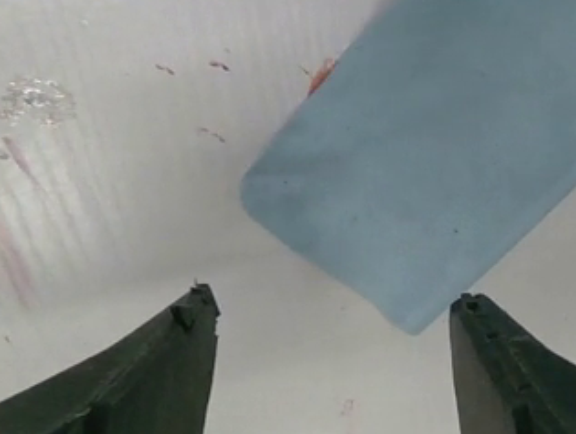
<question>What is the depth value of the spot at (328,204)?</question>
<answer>~197 mm.</answer>
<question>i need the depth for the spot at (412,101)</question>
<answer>~188 mm.</answer>
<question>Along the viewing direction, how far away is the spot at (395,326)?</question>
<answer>~215 mm.</answer>
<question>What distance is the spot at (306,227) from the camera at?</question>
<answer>~200 mm.</answer>
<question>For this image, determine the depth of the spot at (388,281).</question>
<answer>~208 mm.</answer>
